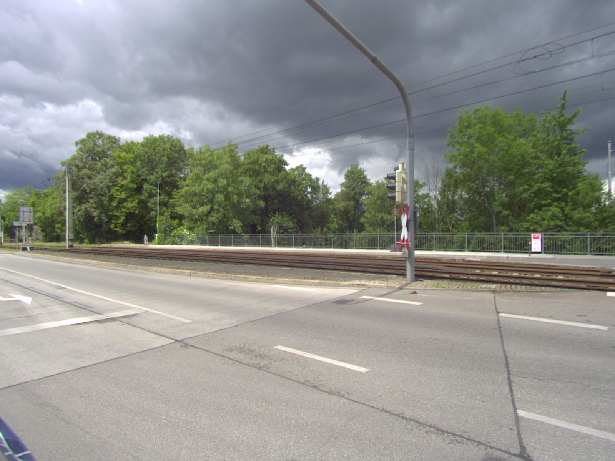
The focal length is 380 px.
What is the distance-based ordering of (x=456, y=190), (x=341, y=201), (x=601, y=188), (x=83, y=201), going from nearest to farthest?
(x=601, y=188)
(x=456, y=190)
(x=83, y=201)
(x=341, y=201)

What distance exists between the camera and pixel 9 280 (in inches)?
556

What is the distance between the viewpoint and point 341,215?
72618 millimetres

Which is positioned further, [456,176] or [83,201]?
[83,201]

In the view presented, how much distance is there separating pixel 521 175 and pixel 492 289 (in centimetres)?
2374

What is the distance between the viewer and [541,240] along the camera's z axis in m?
22.5

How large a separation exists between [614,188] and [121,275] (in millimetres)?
27395

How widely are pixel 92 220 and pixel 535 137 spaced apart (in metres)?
60.2

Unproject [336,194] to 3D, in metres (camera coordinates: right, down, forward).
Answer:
(5.62, -6.98, 75.83)

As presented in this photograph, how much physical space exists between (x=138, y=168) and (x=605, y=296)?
61.4m

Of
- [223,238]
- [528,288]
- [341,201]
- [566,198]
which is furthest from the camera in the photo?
[341,201]

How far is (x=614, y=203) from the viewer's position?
22800 mm

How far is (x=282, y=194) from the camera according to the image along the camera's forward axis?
189 ft

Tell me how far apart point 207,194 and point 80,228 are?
32.7 m

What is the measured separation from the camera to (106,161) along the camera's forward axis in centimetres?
5831

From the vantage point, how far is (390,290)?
32.0 feet

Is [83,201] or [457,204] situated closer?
[457,204]

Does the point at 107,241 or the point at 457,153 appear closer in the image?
the point at 457,153

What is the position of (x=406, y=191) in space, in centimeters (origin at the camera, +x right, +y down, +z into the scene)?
(823, -315, 3226)

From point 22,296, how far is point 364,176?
6781cm

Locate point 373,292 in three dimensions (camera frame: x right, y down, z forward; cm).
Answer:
(164, 149, 955)

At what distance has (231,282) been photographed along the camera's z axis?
40.6 feet

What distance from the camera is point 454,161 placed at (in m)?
25.9
